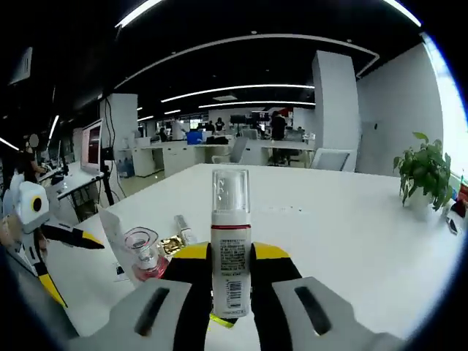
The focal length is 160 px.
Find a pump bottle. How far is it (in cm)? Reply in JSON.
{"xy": [231, 248], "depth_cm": 9.7}
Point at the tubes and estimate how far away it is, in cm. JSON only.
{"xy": [183, 225], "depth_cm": 36.9}
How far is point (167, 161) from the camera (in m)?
2.87
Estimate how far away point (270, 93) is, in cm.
464.2
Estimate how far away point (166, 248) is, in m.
0.31
